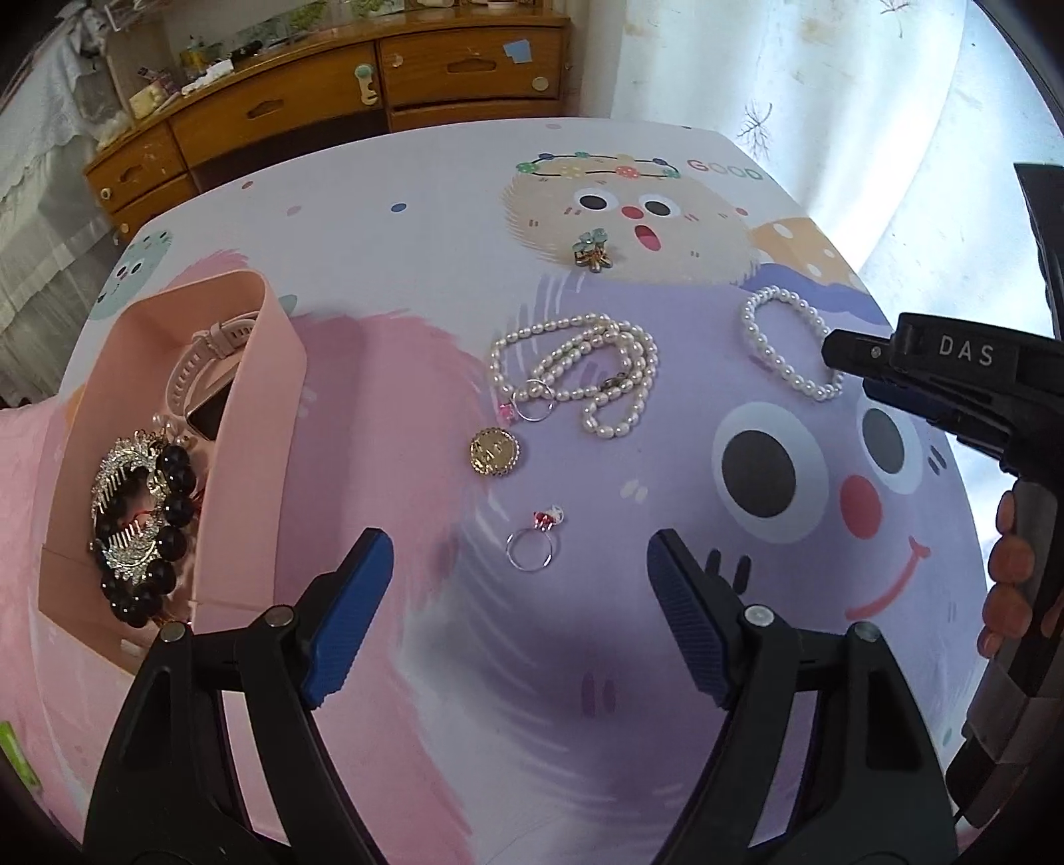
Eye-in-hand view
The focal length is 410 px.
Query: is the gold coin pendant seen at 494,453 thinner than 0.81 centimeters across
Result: No.
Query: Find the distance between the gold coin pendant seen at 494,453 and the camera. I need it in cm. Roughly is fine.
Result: 16 centimeters.
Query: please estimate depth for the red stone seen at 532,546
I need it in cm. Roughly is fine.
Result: 14 centimeters.
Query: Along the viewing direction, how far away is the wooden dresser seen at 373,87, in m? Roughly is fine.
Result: 0.56 meters.
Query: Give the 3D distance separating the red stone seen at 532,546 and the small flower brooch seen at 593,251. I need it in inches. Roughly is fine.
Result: 6 inches.
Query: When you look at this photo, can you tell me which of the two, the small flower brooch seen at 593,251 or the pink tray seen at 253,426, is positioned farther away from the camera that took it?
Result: The small flower brooch.
